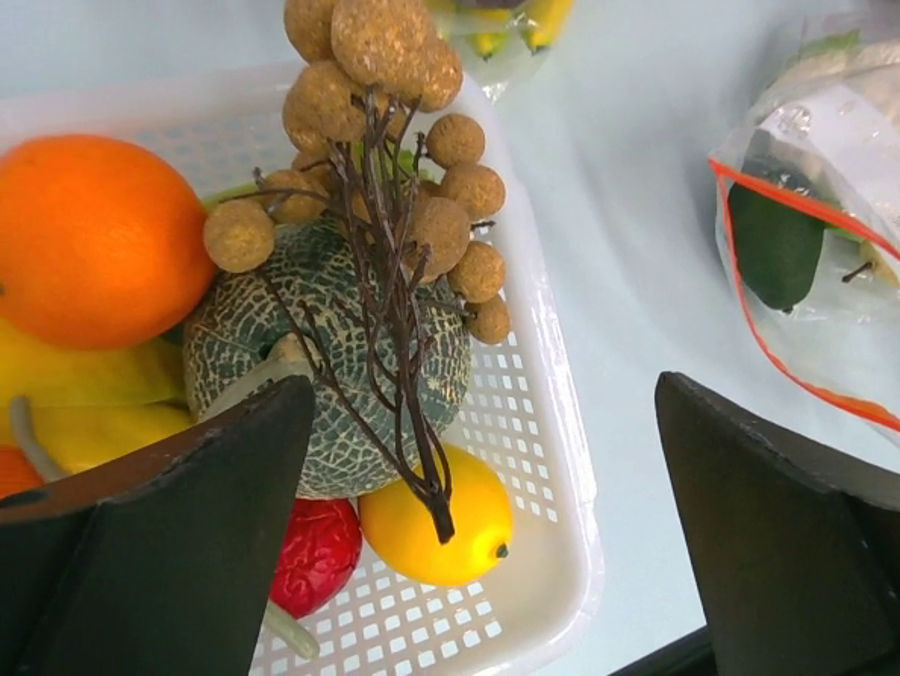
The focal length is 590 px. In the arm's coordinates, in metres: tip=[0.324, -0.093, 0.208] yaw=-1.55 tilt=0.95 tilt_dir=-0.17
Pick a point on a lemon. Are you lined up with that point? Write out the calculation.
Lemon: at (396, 520)
Going straight down, the gripper lands at: (432, 365)
Offset right in the image: about -0.010 m
Offset up in the image: about -0.073 m
Image right, in the arm's axes = (cos(yaw), sin(yaw)) = (cos(-1.55), sin(-1.55)) = (0.021, -1.000)
Image up, in the arm's axes = (-sin(yaw), cos(yaw)) = (1.000, 0.021)
Move = offset right * image right + offset up * image up = -0.010 * (0.021, -1.000) + (-0.073) * (1.000, 0.021) = (-0.073, 0.008) m
New position = tip + move = (0.324, -0.093) + (-0.073, 0.008) = (0.251, -0.085) m
Distance to move = sqrt((-0.073)^2 + 0.008^2) = 0.073 m
Lined up (within 0.02 m)? 0.073 >= 0.02, so no
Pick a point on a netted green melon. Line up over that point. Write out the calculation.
Netted green melon: at (237, 323)
Going straight down, the gripper lands at: (432, 365)
Offset right in the image: about -0.071 m
Offset up in the image: about 0.016 m
Image right, in the arm's axes = (cos(yaw), sin(yaw)) = (cos(-1.55), sin(-1.55)) = (0.021, -1.000)
Image up, in the arm's axes = (-sin(yaw), cos(yaw)) = (1.000, 0.021)
Move = offset right * image right + offset up * image up = -0.071 * (0.021, -1.000) + 0.016 * (1.000, 0.021) = (0.015, 0.071) m
New position = tip + move = (0.324, -0.093) + (0.015, 0.071) = (0.339, -0.022) m
Distance to move = sqrt(0.015^2 + 0.071^2) = 0.073 m
Lined up before the move (within 0.02 m)? 0.073 >= 0.02, so no
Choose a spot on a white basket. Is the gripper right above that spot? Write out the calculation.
White basket: at (214, 126)
Going straight down, the gripper lands at: (432, 365)
Offset right in the image: about -0.082 m
Offset up in the image: about 0.094 m
Image right, in the arm's axes = (cos(yaw), sin(yaw)) = (cos(-1.55), sin(-1.55)) = (0.021, -1.000)
Image up, in the arm's axes = (-sin(yaw), cos(yaw)) = (1.000, 0.021)
Move = offset right * image right + offset up * image up = -0.082 * (0.021, -1.000) + 0.094 * (1.000, 0.021) = (0.092, 0.084) m
New position = tip + move = (0.324, -0.093) + (0.092, 0.084) = (0.416, -0.009) m
Distance to move = sqrt(0.092^2 + 0.084^2) = 0.125 m
Lined up (within 0.02 m)? 0.125 >= 0.02, so no
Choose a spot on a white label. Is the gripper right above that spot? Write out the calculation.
White label: at (834, 123)
Going straight down, the gripper lands at: (432, 365)
Offset right in the image: about 0.203 m
Offset up in the image: about 0.114 m
Image right, in the arm's axes = (cos(yaw), sin(yaw)) = (cos(-1.55), sin(-1.55)) = (0.021, -1.000)
Image up, in the arm's axes = (-sin(yaw), cos(yaw)) = (1.000, 0.021)
Move = offset right * image right + offset up * image up = 0.203 * (0.021, -1.000) + 0.114 * (1.000, 0.021) = (0.118, -0.201) m
New position = tip + move = (0.324, -0.093) + (0.118, -0.201) = (0.442, -0.294) m
Distance to move = sqrt(0.118^2 + (-0.201)^2) = 0.233 m
Lined up (within 0.02 m)? 0.233 >= 0.02, so no
